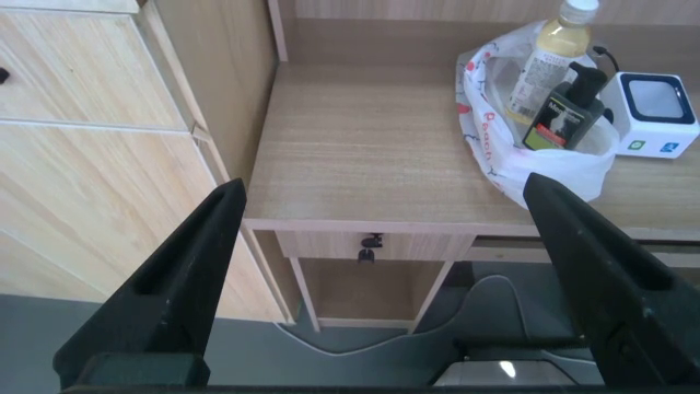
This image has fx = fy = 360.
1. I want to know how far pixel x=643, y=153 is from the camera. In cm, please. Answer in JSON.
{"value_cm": 52.6}
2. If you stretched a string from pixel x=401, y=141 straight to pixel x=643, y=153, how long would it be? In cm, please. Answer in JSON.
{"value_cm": 35.0}
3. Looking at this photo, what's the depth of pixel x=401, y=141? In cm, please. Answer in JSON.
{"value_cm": 54.7}
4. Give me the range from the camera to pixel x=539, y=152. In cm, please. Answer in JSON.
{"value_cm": 41.0}
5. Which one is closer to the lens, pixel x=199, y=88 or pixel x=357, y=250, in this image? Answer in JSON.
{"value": "pixel x=199, y=88"}
